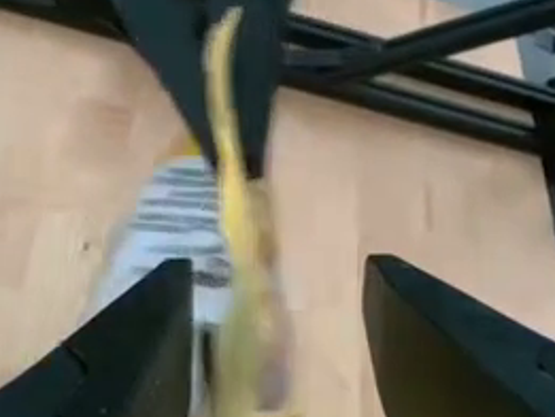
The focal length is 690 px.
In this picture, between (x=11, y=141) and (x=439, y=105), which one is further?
(x=439, y=105)

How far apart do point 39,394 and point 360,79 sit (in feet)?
1.81

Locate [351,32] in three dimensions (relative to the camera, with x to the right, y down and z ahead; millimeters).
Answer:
(66, -160, 626)

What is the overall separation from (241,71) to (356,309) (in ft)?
1.31

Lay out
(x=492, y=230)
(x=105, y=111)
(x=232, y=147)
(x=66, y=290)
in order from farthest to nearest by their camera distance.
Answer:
(x=492, y=230) → (x=105, y=111) → (x=66, y=290) → (x=232, y=147)

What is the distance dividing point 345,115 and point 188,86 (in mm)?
487

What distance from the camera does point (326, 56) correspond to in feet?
1.92

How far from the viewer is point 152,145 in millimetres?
518

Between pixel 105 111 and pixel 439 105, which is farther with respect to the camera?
pixel 439 105

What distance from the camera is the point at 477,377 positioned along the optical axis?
7.3cm

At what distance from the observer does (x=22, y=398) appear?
6.3 cm

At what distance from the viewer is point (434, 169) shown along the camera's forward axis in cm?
60.8

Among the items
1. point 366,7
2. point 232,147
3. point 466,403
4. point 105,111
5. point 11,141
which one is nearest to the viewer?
point 466,403

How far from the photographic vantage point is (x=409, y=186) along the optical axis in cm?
58.8

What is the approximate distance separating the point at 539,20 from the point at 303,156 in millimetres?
205

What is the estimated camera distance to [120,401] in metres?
0.06

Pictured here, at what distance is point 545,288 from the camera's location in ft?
1.92

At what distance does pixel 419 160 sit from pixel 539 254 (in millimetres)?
123

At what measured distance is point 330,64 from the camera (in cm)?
58.2

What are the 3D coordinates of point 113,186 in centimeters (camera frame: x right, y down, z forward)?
(-11.9, -1.6, 48.9)

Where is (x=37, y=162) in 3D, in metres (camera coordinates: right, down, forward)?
(-0.172, -0.033, 0.476)

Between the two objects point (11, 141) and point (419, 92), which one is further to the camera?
point (419, 92)

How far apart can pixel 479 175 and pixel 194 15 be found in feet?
1.74
